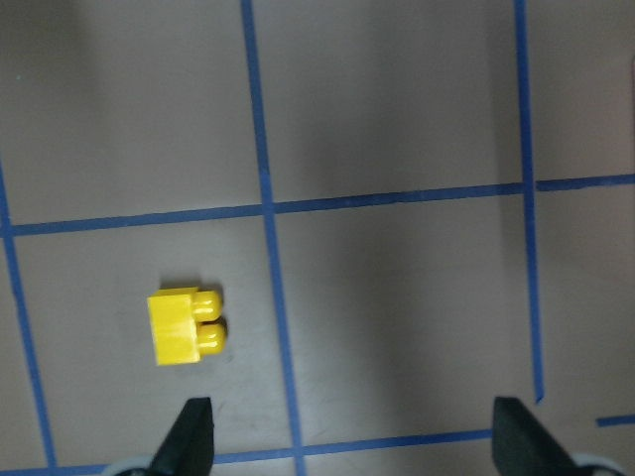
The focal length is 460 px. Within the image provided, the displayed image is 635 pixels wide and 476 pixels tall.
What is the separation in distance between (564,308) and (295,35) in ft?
1.169

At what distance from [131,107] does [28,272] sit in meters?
0.180

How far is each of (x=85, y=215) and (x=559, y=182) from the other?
435mm

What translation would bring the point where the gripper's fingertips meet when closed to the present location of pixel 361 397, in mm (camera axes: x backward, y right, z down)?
(-285, 28, 95)

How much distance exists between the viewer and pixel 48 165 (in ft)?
1.352

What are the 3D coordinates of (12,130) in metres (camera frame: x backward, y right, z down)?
(-0.408, -0.274, -0.098)

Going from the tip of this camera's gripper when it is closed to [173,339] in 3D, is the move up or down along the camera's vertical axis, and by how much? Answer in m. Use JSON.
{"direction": "down", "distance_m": 0.030}

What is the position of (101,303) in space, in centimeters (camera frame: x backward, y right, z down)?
(-42.9, -20.3, 6.0)

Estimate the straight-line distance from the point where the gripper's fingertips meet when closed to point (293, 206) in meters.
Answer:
0.278

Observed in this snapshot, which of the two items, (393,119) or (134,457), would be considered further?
(134,457)

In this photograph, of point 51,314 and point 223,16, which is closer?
point 223,16

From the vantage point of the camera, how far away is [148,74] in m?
0.406

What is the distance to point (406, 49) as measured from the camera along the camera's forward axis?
16.08 inches

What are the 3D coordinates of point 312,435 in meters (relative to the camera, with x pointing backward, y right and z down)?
(-0.449, -0.008, 0.191)

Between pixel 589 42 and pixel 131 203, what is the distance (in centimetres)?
43.8

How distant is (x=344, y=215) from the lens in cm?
42.4

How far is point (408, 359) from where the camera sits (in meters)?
0.442

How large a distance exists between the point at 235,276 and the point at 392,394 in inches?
7.45

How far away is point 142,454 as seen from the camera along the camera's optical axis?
0.448 m

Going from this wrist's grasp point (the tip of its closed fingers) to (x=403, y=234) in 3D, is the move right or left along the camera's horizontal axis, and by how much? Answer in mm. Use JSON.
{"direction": "right", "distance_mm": 65}

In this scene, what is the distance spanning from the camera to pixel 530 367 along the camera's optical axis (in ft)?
1.462

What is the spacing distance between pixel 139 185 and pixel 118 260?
0.235 ft

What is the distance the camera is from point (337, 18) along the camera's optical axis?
40.4 cm

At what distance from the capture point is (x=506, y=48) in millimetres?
410
